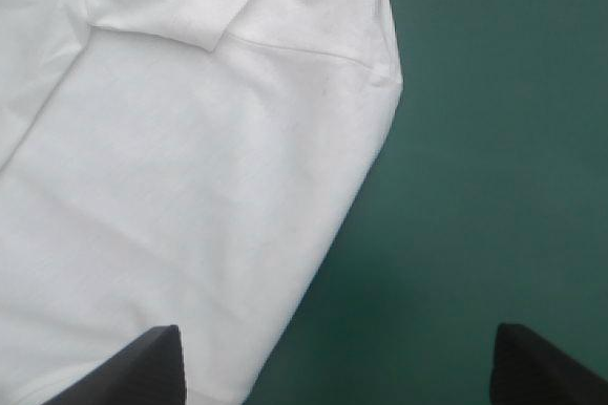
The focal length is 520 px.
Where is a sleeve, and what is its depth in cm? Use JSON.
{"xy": [195, 21], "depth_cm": 27.1}
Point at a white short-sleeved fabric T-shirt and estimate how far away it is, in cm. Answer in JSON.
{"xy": [188, 144], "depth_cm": 26.7}
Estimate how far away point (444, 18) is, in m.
0.272
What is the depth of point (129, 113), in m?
0.268
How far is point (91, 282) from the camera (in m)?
0.258
